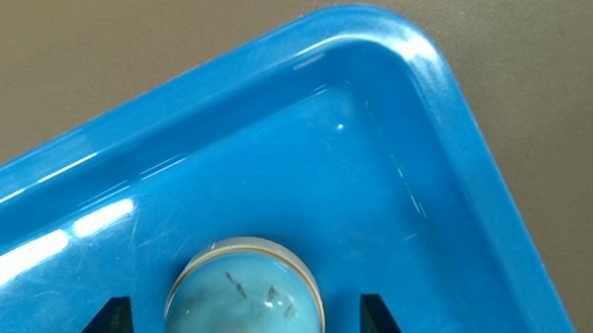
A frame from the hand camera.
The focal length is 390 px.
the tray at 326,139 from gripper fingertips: 7.7 centimetres
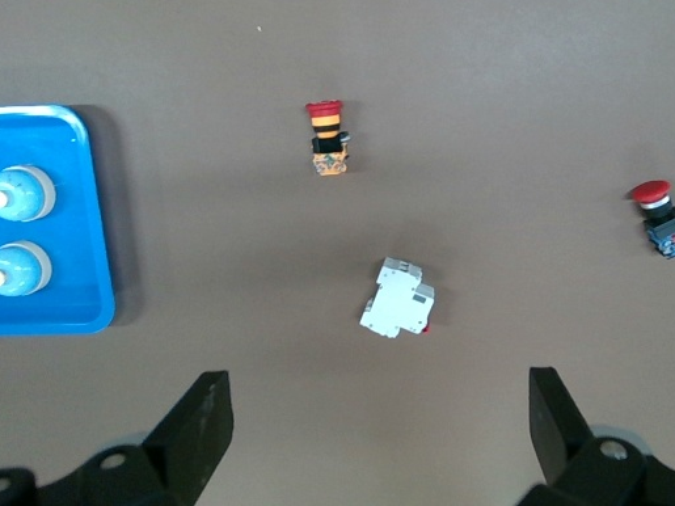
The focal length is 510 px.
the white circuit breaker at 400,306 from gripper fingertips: 39.4 centimetres
